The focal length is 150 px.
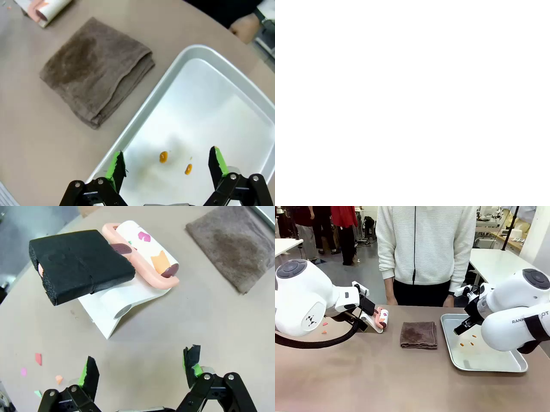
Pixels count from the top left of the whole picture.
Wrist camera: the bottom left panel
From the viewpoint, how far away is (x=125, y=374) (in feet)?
0.776

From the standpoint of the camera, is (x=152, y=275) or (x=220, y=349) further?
(x=220, y=349)

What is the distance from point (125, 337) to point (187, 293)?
122 millimetres

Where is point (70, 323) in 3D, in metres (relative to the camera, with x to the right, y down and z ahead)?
(-0.122, 0.011, 0.255)

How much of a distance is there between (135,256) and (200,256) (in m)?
0.130

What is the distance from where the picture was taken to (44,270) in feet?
0.352

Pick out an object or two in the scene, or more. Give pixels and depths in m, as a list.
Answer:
- lint roller (150, 248): 0.187 m
- white stand (111, 311): 0.157 m
- black foam handle (82, 264): 0.127 m

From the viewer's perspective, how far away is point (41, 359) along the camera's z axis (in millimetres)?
256

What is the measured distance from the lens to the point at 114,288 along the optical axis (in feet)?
0.515

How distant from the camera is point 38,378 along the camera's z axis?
253 mm

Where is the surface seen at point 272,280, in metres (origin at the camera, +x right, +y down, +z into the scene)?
(0.263, -0.073, 0.223)

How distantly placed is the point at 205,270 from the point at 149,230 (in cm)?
12.6

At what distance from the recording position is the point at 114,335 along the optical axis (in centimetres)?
24.4

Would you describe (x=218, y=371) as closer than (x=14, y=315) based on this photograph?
Yes

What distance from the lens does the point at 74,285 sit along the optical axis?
0.373ft

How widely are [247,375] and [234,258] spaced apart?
20.7 cm

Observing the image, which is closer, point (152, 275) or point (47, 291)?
point (47, 291)

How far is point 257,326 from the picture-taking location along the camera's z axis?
0.220 meters
